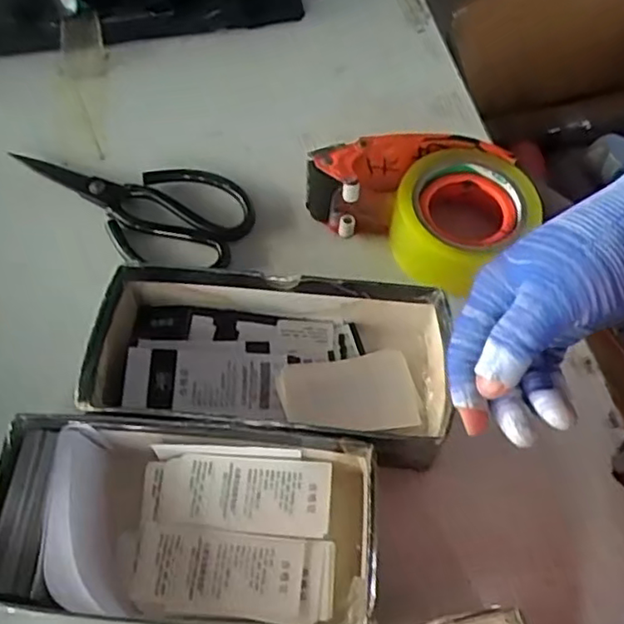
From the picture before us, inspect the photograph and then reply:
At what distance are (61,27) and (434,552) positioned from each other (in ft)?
1.964

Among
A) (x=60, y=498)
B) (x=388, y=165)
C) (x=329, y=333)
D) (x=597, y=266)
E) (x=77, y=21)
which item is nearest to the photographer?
(x=597, y=266)

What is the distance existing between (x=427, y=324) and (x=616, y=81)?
1.422 m

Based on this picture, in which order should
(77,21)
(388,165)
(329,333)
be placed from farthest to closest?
1. (77,21)
2. (388,165)
3. (329,333)

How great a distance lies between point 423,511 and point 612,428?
0.144 meters

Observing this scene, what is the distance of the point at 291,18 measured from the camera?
673 millimetres

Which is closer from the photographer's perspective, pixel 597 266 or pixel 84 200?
pixel 597 266

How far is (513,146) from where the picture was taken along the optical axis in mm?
1489

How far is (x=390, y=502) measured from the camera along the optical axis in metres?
0.413

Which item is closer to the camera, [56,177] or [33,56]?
[56,177]

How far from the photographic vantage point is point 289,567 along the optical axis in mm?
371

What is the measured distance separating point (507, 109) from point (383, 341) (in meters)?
1.181

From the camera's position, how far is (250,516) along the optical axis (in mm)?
384

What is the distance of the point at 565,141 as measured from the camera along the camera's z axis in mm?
1547

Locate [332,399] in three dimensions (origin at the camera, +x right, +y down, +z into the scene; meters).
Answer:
(0.014, 0.058, 0.431)

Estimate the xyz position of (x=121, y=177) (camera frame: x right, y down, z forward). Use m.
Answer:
(-0.165, -0.116, 0.561)

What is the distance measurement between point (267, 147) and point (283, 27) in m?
0.169

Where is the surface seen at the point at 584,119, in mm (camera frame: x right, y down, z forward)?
(657, -464, 1566)

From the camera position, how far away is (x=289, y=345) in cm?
45.5

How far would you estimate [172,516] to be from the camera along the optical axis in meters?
0.385

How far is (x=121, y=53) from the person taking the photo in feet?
2.132

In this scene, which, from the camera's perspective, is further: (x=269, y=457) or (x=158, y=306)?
(x=158, y=306)

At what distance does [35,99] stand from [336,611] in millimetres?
522
